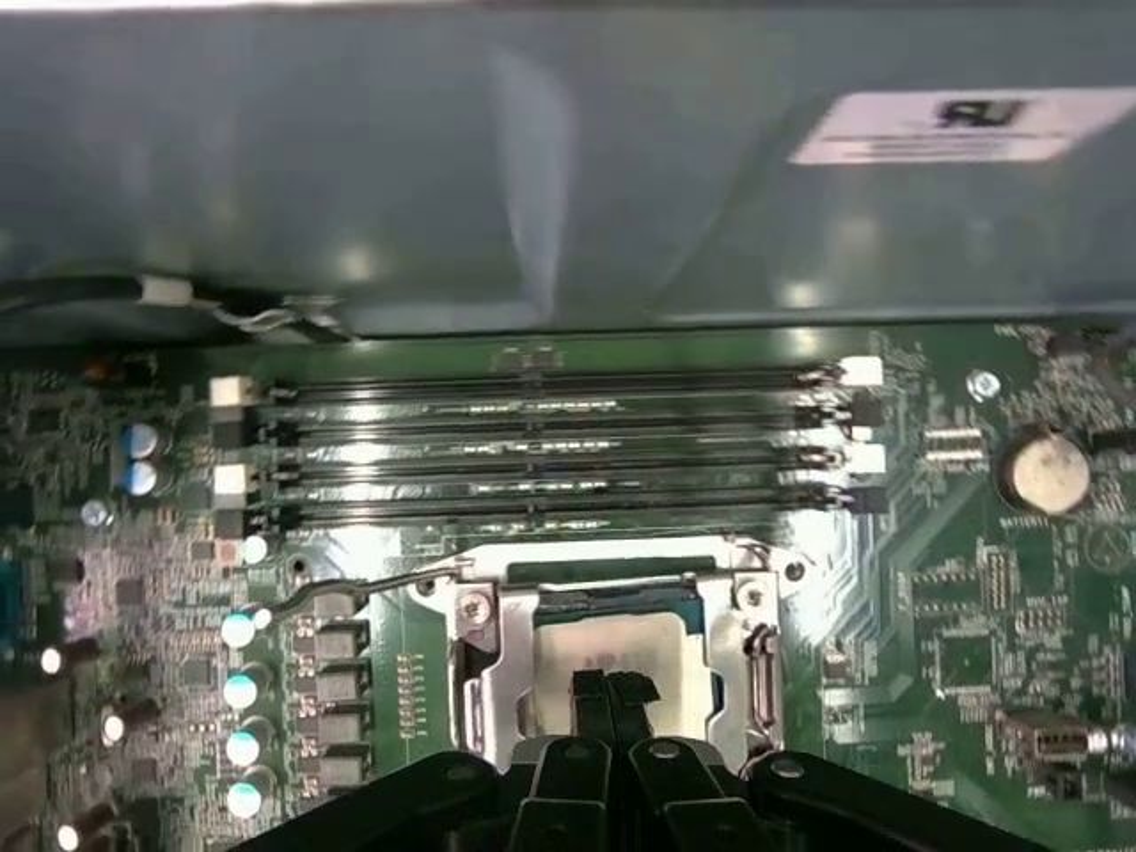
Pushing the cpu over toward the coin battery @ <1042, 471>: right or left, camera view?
right
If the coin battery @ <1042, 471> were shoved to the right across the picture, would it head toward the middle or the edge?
the edge
